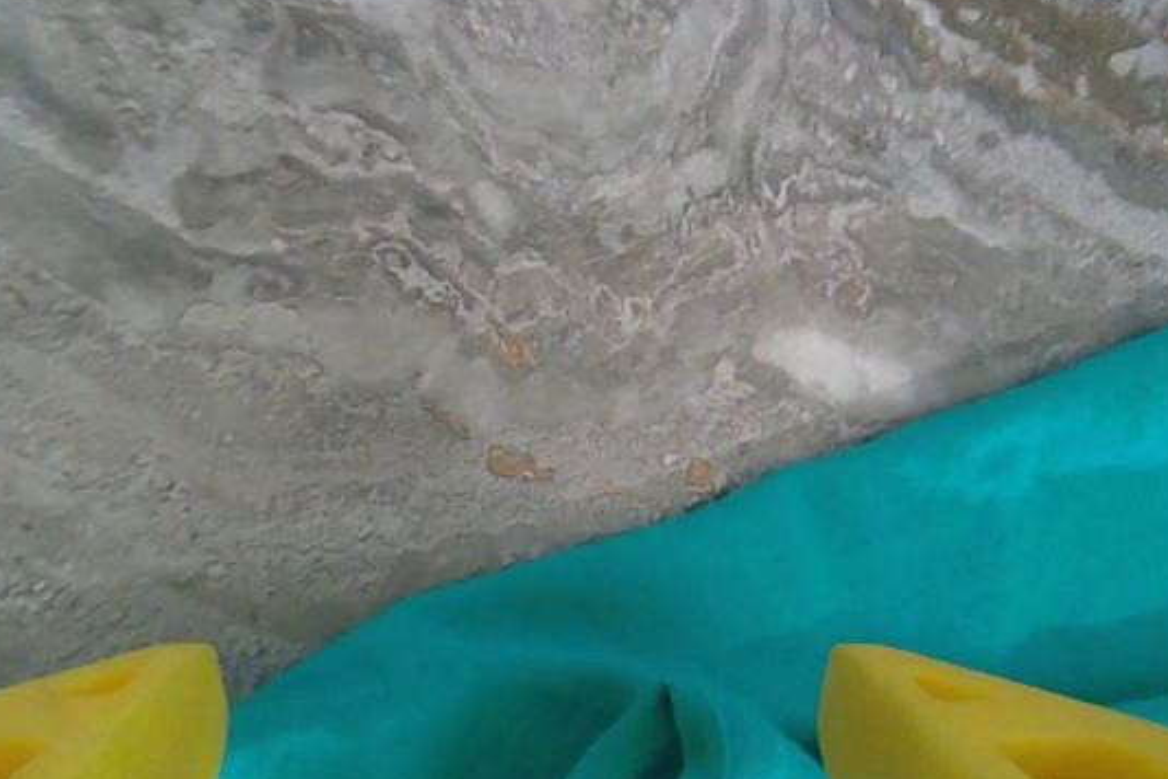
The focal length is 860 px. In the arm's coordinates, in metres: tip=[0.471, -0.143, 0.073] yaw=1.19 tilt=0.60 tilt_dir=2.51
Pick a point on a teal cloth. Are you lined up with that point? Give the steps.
Teal cloth: at (578, 721)
Going straight down, the gripper lands at: (477, 631)
Offset right in the image ≈ 0.015 m
Offset up in the image ≈ -0.013 m
Image right, in the arm's axes = (cos(yaw), sin(yaw)) = (cos(1.19), sin(1.19)) = (0.372, 0.928)
Image up, in the arm's axes = (-sin(yaw), cos(yaw)) = (-0.928, 0.372)
Move = offset right · image right + offset up · image up = 0.015 · (0.372, 0.928) + (-0.013) · (-0.928, 0.372) = (0.018, 0.009) m
Goal = tip + move = (0.471, -0.143) + (0.018, 0.009) = (0.489, -0.134) m
Length of the move = √(0.018² + 0.009²) = 0.02012 m
Lined up (within 0.02 m)? 0.02012 ≥ 0.02, so no
